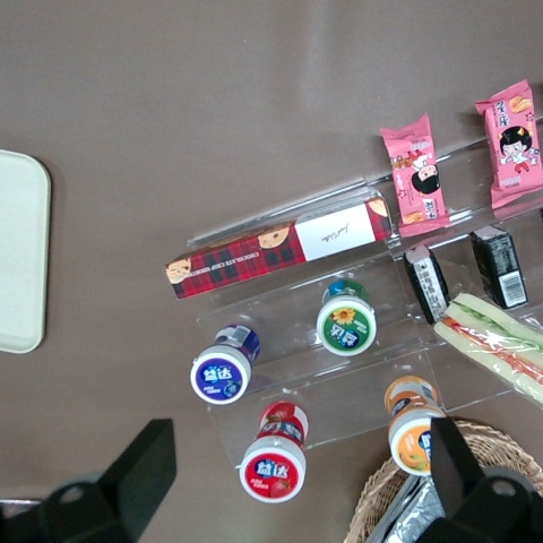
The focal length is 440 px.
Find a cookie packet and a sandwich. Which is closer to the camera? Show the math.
Cookie packet: at (508, 110), depth ≈ 45.1 cm
Sandwich: at (531, 361), depth ≈ 35.2 cm
Compare the depths: 35.2 < 45.1
Closer: sandwich
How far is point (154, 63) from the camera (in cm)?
51.3
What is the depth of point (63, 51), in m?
0.512
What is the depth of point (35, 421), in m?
0.620
